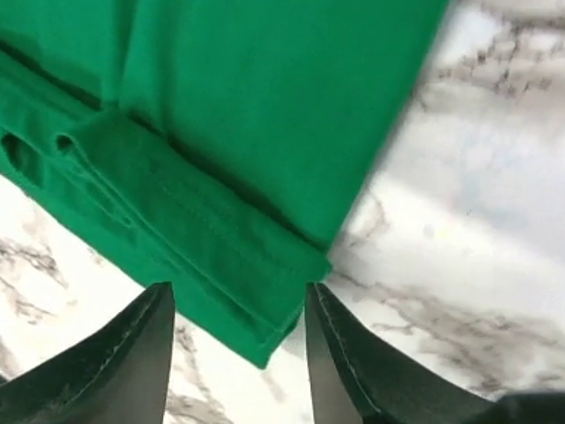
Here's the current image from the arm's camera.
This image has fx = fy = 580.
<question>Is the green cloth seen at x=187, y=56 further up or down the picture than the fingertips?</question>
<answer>up</answer>
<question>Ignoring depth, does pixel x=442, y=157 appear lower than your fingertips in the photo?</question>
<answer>no</answer>
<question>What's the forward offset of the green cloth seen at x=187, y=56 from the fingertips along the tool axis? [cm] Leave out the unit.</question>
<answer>10.0</answer>
